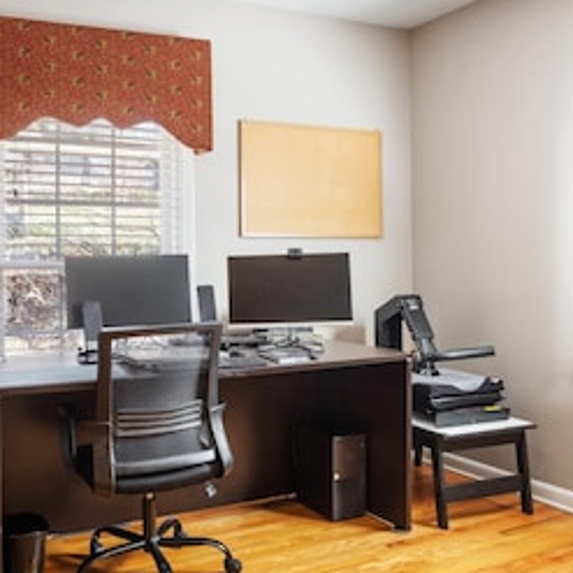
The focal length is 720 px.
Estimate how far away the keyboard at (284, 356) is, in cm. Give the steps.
Edges: (264, 357), (311, 355)
Physical size ≈ 19.7 cm
Apparent size = √((311 - 264)² + (357 - 355)²) = 47 px
Depth = focal length × physical size / apparent size = 720 × 19.7 / 47 = 301.8 cm
